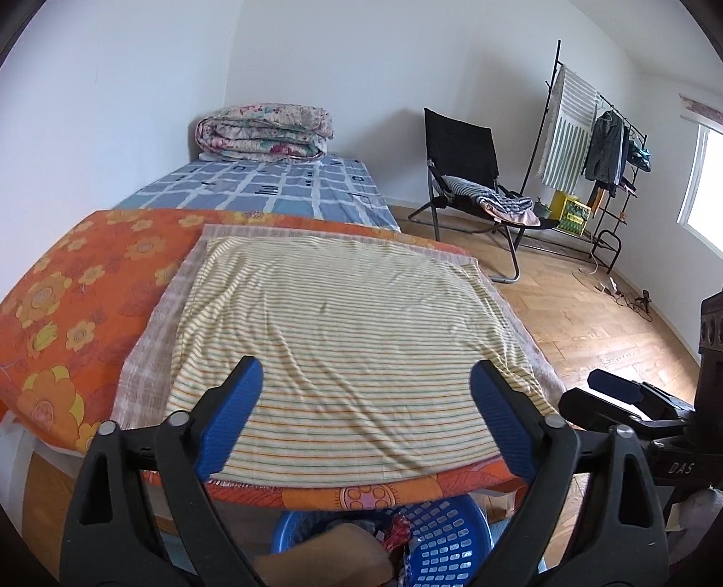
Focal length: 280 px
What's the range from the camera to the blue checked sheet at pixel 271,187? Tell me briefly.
Roughly 97.2 cm.
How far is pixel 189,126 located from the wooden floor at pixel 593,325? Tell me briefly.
Somewhere around 245.1 cm.
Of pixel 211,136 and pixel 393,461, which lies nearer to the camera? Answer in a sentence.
Pixel 393,461 is closest.
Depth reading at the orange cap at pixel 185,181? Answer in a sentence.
I'd need a view that shows the orange cap, and this one doesn't.
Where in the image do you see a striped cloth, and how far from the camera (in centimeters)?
344,343, 37.9 cm
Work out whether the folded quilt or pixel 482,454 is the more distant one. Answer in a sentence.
It's the folded quilt.
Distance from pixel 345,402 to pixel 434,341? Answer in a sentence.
I get 18.3 cm.
